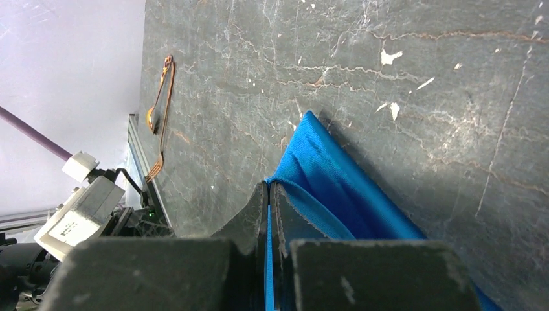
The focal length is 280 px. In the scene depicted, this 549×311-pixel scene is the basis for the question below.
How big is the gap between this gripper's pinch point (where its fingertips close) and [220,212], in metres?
0.161

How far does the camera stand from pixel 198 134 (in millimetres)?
330

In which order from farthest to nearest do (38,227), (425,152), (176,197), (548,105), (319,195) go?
(38,227)
(176,197)
(319,195)
(425,152)
(548,105)

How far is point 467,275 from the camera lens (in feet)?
0.105

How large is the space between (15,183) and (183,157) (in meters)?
0.531

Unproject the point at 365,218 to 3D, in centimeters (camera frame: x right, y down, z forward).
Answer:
(4.6, 3.1, 13.9)

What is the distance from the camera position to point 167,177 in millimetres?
447

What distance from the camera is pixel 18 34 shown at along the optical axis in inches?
19.17

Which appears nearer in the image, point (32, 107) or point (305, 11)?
point (305, 11)

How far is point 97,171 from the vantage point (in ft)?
0.787

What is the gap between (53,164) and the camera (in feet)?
2.137

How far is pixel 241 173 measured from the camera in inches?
9.93

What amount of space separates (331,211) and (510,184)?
79 millimetres

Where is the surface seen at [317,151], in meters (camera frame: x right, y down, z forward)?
(0.025, -0.003, 0.160)

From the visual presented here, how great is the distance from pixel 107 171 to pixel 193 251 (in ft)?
0.799

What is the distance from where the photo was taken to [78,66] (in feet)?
1.837

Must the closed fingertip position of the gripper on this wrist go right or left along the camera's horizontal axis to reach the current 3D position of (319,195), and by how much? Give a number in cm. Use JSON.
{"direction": "right", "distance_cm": 2.8}

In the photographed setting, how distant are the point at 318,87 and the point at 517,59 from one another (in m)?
0.094

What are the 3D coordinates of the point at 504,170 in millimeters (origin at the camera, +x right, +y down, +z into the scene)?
(83, 5, 99)

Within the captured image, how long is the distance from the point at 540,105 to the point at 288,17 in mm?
146

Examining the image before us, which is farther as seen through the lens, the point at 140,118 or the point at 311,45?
the point at 140,118

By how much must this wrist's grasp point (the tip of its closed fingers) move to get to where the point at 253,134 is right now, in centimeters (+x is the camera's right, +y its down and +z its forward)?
(-1.5, -3.5, 8.2)

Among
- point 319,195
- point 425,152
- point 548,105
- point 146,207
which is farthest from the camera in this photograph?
point 146,207

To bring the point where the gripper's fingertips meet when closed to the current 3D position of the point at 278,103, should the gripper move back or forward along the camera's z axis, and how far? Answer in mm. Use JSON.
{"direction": "forward", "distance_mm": 53}

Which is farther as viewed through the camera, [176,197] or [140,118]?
[140,118]

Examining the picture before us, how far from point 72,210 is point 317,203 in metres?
0.173

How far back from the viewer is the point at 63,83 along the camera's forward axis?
56.4cm
